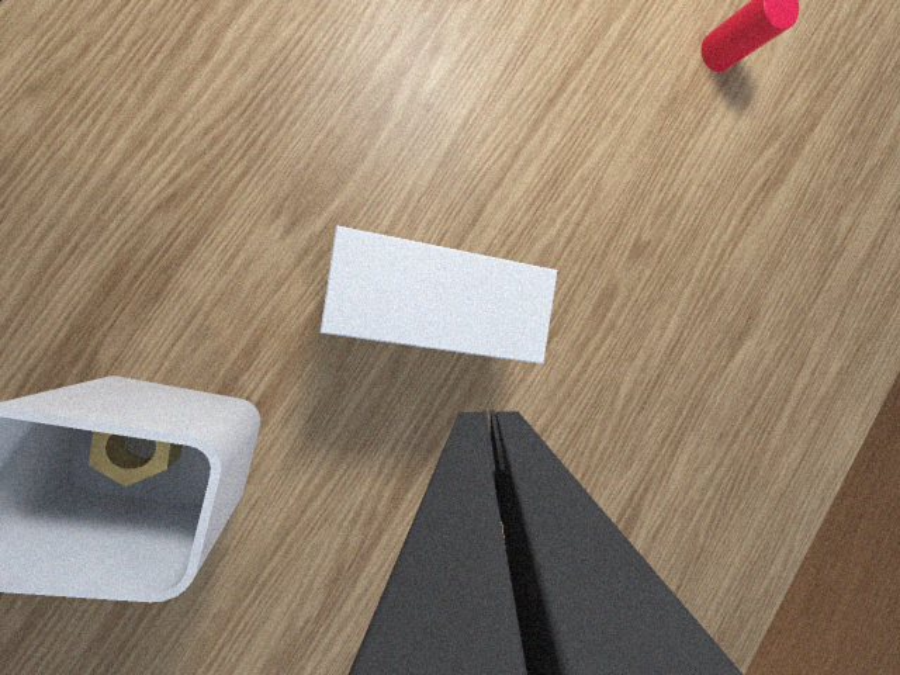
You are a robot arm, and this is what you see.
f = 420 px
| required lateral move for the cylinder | right |
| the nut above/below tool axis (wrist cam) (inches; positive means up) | -3 |
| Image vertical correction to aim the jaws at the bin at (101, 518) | down |
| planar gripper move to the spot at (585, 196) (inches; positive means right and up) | 4, 2 |
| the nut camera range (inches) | 10 |
